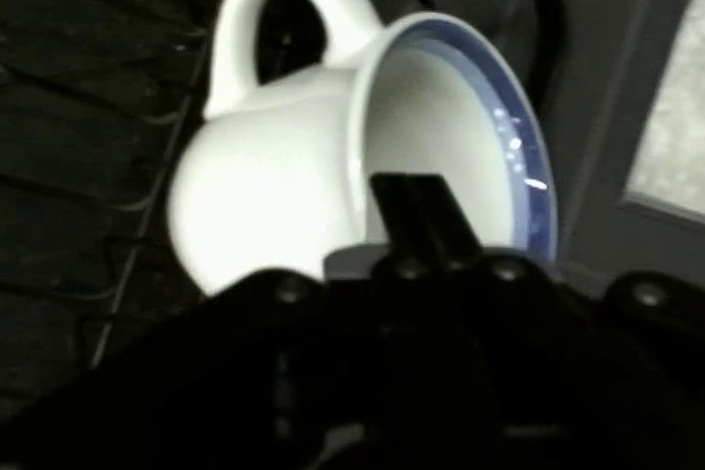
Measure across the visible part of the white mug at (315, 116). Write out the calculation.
Real span ≈ 10.4 cm
Edges: (200, 127), (526, 97)
Span in pixels = √((526 - 200)² + (127 - 97)²) = 327 px
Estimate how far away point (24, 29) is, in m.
0.265
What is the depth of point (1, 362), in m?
0.271
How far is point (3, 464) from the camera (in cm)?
8.6
